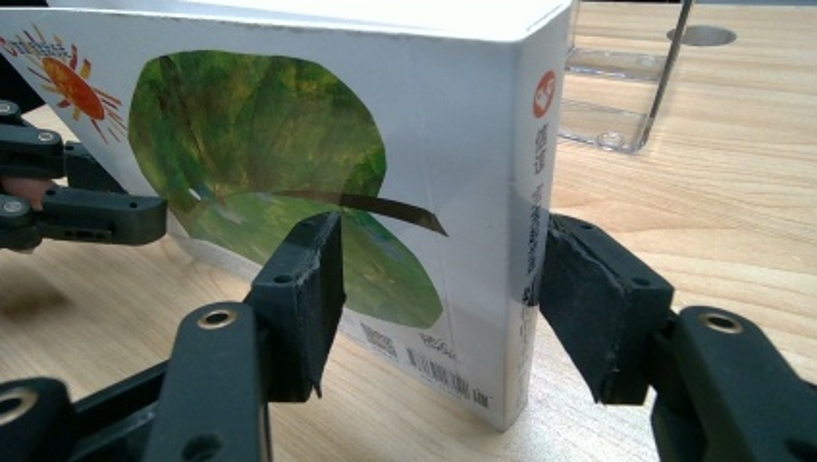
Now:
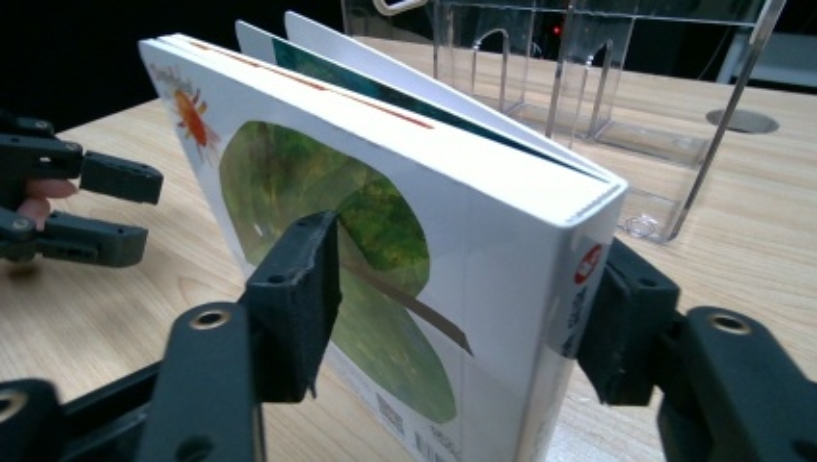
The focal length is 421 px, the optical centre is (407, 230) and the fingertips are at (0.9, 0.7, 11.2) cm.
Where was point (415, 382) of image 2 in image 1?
[395, 293]
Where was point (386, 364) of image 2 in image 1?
[363, 287]
